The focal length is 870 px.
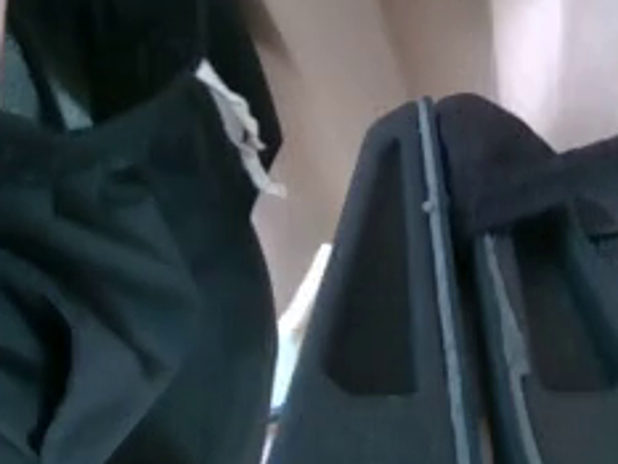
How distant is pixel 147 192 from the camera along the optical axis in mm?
419

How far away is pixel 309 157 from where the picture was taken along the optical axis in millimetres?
952

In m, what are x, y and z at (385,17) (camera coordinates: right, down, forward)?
(0.071, -0.200, 0.788)

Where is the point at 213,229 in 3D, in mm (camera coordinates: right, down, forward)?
(-52, -3, 485)

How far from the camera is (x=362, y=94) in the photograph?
2.900 feet

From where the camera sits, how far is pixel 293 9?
727mm

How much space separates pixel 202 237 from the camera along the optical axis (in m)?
0.473

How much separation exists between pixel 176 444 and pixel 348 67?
482 mm

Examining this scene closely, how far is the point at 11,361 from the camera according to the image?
1.108 ft

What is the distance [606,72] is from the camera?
96.6 cm

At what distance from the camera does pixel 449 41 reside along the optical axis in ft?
2.749

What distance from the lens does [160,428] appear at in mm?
444

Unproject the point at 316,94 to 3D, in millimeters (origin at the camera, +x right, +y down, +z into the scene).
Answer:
(8, -137, 846)

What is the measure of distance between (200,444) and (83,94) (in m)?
0.193
